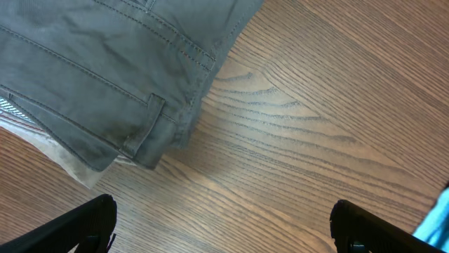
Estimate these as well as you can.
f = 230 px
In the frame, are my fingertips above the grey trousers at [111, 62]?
no

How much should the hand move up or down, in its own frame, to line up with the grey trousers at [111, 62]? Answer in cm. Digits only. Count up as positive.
4.3

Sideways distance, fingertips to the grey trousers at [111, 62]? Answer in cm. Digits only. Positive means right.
-7.7

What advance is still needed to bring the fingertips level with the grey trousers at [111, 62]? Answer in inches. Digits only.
3.4

